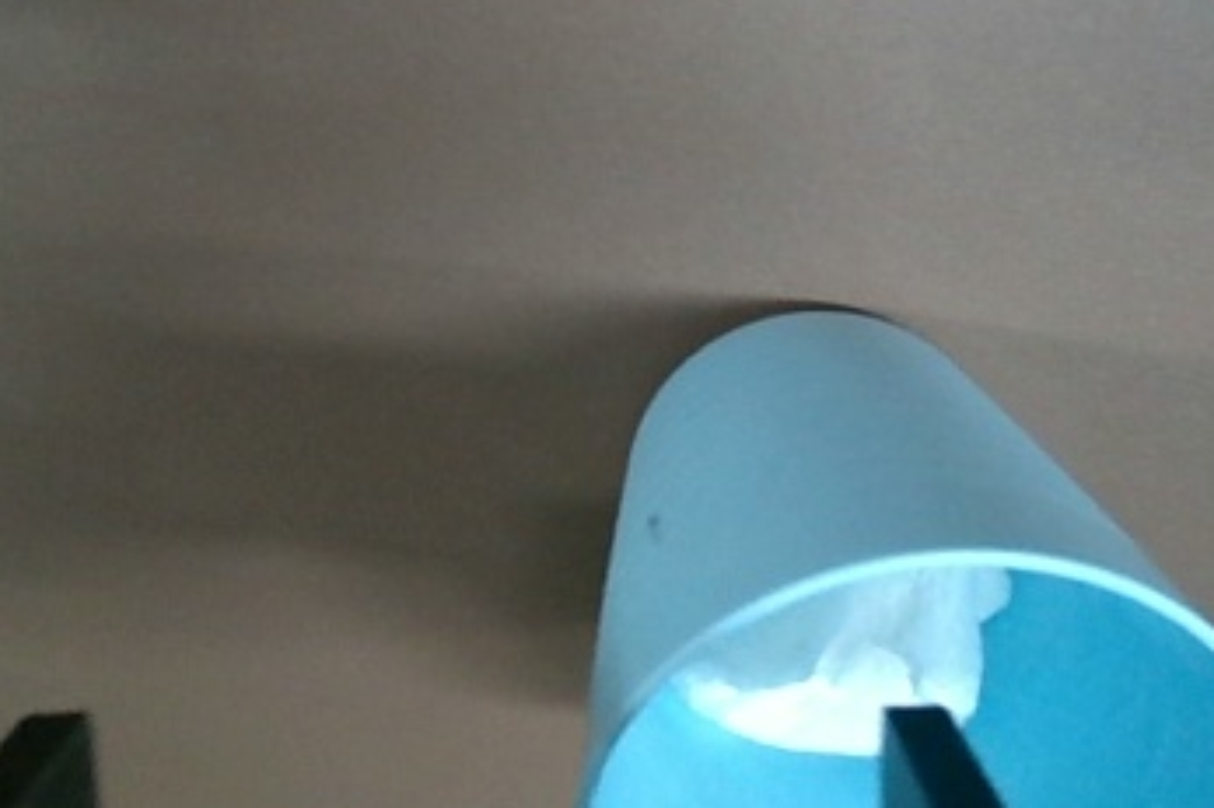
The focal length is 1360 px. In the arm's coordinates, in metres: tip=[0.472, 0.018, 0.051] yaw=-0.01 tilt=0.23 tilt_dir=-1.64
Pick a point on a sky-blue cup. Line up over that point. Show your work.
Sky-blue cup: at (820, 466)
Going straight down, the gripper lands at: (514, 496)
Gap right in the picture ≈ 0.038 m
Gap up in the picture ≈ 0.036 m
Picture right, in the arm's axes = (cos(yaw), sin(yaw)) = (cos(-0.01), sin(-0.01)) = (1.000, -0.010)
Picture up, in the arm's axes = (-sin(yaw), cos(yaw)) = (0.010, 1.000)
Move = gap right × picture right + gap up × picture up = 0.038 × (1.000, -0.010) + 0.036 × (0.010, 1.000) = (0.038, 0.036) m
New position = tip + move = (0.472, 0.018) + (0.038, 0.036) = (0.510, 0.054) m
Distance to move = √(0.038² + 0.036²) = 0.052 m
Lined up to begin with (within 0.02 m)? 0.052 ≥ 0.02, so no
